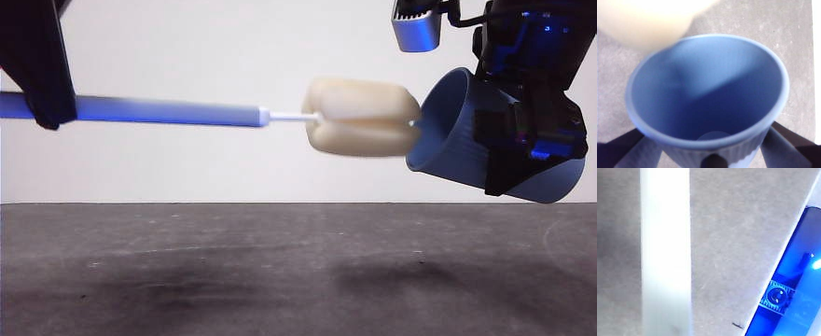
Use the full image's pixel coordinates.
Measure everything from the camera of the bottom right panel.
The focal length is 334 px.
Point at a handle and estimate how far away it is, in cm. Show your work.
Pixel: (665, 260)
Edges: (642, 289), (690, 289)
Apparent span = 690 - 642 = 48 px
Real span ≈ 1.7 cm
Depth = focal length × real span / apparent span = 334 × 1.7 / 48 = 11.8 cm
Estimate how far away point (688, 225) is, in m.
0.119
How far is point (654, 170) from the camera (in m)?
0.118
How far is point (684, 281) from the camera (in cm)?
11.7
